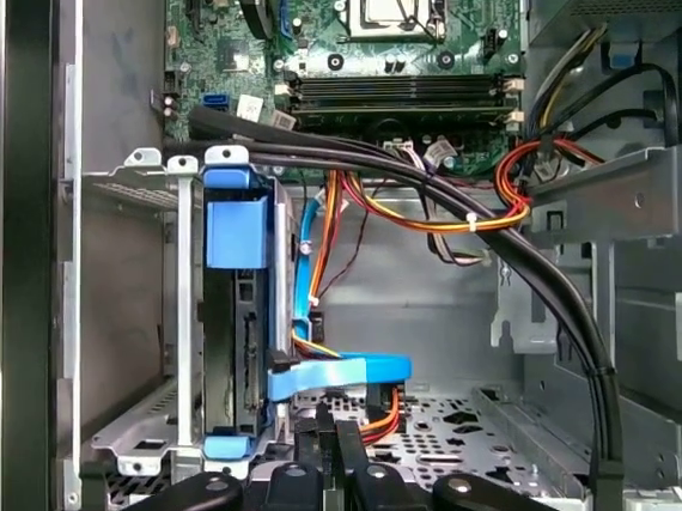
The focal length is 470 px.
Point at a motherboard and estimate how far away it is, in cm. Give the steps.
Position in the image: (379, 52)
Opposite edges: (165, 67), (522, 67)
Size in pixels = 522 − 165 = 357 px
Real size ≈ 24.4 cm
Distance from the camera = focal length × real size / size in pixels = 470 × 24.4 / 357 = 32.1 cm
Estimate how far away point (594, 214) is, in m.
0.229
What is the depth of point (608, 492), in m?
0.163
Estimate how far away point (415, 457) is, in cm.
22.6
